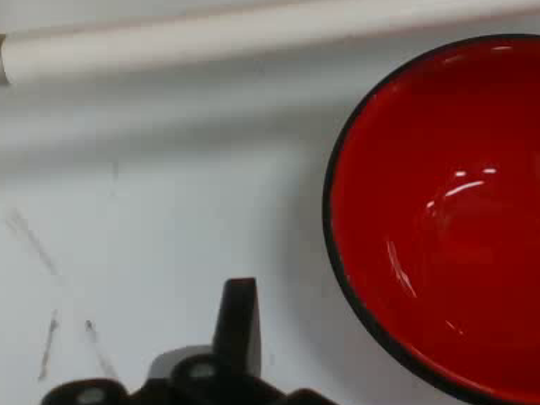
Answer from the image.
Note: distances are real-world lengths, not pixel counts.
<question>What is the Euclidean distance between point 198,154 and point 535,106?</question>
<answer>Around 0.151 m</answer>
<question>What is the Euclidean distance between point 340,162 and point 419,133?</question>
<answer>Around 0.049 m</answer>
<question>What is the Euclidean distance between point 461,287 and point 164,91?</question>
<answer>Around 0.169 m</answer>
